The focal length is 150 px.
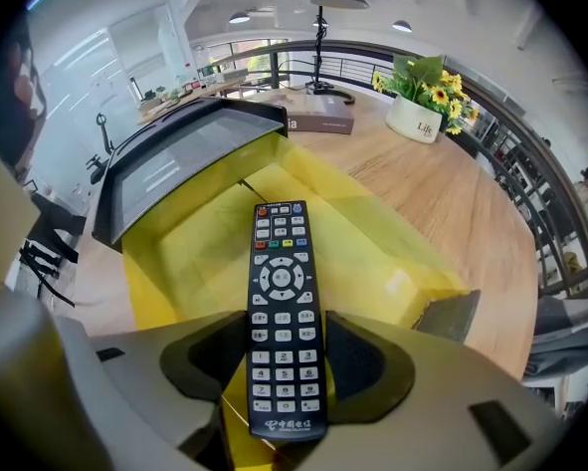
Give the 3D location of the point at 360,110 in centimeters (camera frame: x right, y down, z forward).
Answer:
(18.2, -33.4, 32.1)

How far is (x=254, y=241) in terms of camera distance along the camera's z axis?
114 mm

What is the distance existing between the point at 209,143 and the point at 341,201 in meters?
0.146

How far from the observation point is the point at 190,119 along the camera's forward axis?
0.159 m

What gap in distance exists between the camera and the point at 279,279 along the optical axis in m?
0.100

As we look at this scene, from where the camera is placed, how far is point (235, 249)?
130 mm

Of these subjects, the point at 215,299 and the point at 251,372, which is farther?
the point at 215,299

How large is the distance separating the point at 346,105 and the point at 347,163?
0.303m

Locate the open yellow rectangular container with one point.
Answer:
(389, 256)

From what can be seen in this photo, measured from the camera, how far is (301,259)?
11.2 centimetres

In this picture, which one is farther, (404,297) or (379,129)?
(379,129)

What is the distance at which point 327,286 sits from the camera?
11.7cm

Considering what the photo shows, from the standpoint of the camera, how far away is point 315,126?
23.5cm

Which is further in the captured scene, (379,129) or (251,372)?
(379,129)

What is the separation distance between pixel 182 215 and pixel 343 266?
172 millimetres

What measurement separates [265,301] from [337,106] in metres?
0.356

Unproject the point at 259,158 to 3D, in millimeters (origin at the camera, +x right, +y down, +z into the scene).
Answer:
(-40, -89, 161)

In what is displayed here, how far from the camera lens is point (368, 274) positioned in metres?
0.121
